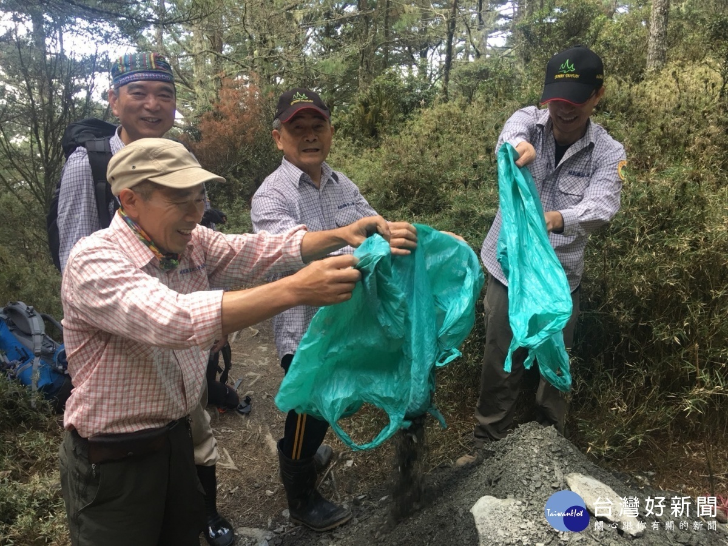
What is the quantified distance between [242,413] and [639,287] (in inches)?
117

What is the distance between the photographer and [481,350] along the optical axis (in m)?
3.38

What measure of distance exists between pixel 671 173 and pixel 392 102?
267 inches

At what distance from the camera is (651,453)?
2.69 meters

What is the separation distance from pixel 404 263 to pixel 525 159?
0.74 m

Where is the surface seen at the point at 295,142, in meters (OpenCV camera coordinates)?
(-0.32, -0.61, 2.24)

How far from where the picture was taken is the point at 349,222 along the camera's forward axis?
2393 millimetres

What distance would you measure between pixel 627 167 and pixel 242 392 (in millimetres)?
3675

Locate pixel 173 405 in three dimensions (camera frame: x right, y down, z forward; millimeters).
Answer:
(-601, 418, 1524)

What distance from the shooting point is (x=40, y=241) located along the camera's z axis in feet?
22.9

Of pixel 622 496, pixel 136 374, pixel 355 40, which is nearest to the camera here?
pixel 136 374

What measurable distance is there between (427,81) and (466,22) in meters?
3.06

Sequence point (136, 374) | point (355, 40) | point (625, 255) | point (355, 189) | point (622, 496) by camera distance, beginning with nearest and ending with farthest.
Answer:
1. point (136, 374)
2. point (622, 496)
3. point (355, 189)
4. point (625, 255)
5. point (355, 40)

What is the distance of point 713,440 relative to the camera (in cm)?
272

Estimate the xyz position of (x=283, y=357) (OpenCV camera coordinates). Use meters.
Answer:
(-0.36, 0.38, 2.19)

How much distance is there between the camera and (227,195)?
8.86m

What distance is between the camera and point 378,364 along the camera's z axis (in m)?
1.87

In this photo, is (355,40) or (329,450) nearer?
(329,450)

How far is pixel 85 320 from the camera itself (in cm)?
135

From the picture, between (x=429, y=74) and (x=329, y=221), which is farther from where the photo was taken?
(x=429, y=74)

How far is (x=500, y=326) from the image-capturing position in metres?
2.53

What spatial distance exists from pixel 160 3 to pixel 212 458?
17.5ft

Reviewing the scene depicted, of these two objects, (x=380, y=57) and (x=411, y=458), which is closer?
(x=411, y=458)
